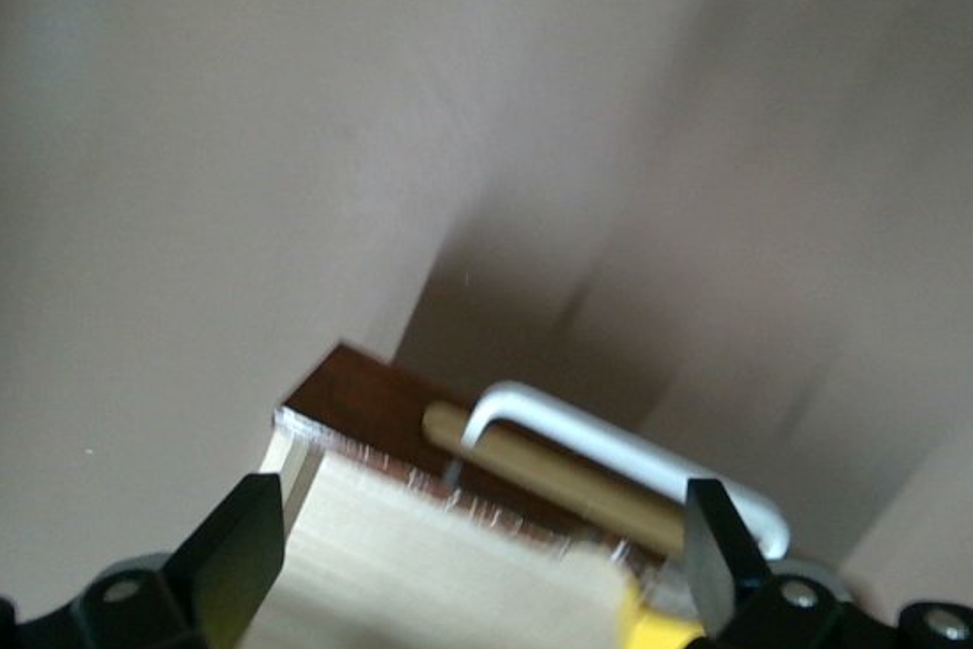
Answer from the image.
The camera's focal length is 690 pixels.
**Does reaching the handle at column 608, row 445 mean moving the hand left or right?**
Right

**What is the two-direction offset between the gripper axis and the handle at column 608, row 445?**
0.049 m right / 0.062 m down

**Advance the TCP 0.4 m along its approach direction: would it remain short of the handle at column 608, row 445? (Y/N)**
N

